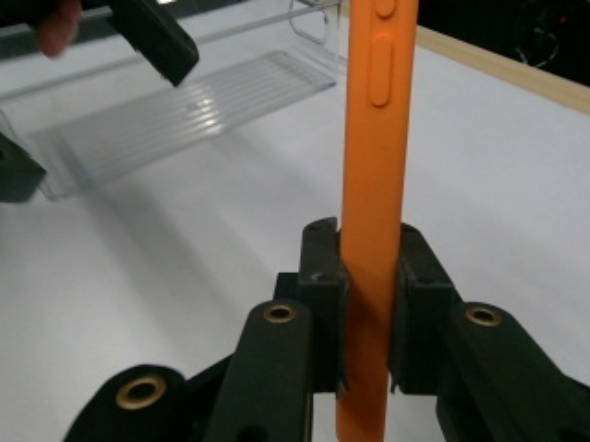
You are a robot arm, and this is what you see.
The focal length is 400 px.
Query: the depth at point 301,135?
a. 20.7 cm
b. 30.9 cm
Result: b
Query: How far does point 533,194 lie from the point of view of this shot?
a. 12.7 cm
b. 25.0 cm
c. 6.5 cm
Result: b
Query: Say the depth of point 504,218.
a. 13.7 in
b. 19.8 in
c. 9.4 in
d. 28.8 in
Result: c
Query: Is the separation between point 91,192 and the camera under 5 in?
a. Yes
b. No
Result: b
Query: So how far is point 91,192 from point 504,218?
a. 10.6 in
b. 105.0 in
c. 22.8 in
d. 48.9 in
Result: a
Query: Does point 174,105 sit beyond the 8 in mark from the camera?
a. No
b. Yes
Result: b
